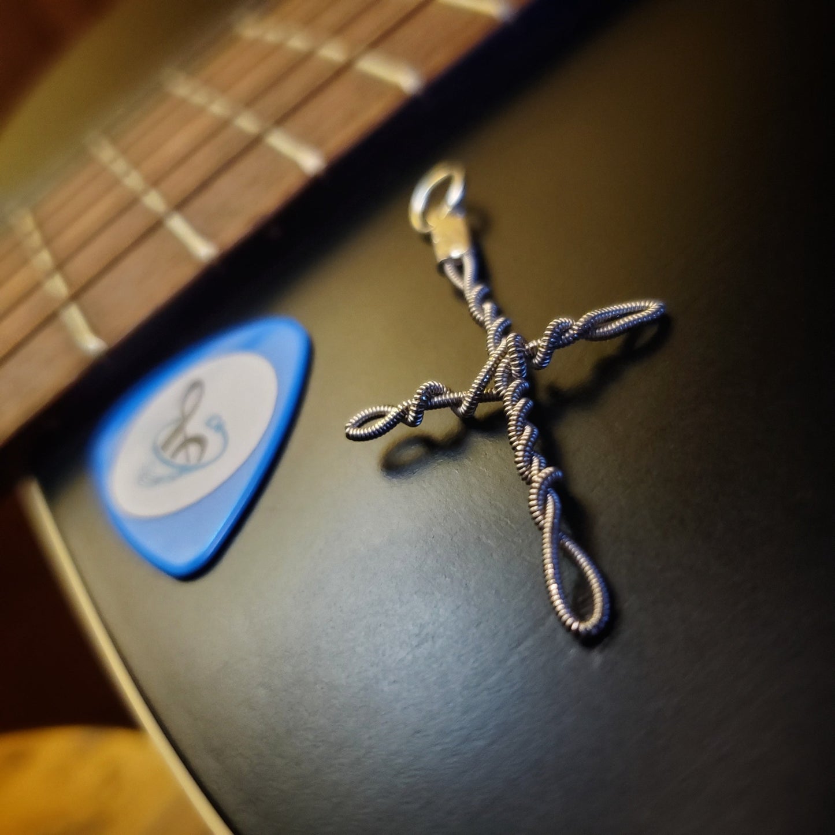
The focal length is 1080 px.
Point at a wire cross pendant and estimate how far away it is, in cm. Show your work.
Position in the image: (505, 386)
Edge pixels: (435, 166), (589, 637)
Span in the image = sqrt((589 - 435)^2 + (637 - 166)^2) = 496 px
True span: about 4.7 cm
Depth = focal length * true span / span in the image = 1080 * 4.7 / 496 = 10.2 cm
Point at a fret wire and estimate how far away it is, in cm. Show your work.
Position in the image: (340, 54)
Edge pixels: (240, 26), (422, 81)
Span in the image = sqrt((422 - 240)^2 + (81 - 26)^2) = 190 px
True span: about 2.5 cm
Depth = focal length * true span / span in the image = 1080 * 2.5 / 190 = 14.2 cm
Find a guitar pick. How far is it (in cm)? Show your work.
Position in the image: (200, 440)
Edge pixels: (130, 542), (285, 320)
Span in the image = sqrt((285 - 130)^2 + (542 - 320)^2) = 271 px
True span: about 3.0 cm
Depth = focal length * true span / span in the image = 1080 * 3.0 / 271 = 12.0 cm
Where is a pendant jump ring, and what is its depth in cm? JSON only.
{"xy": [430, 188], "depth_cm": 12.4}
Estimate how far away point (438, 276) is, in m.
0.120
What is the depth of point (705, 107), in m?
0.111
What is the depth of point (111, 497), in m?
0.121
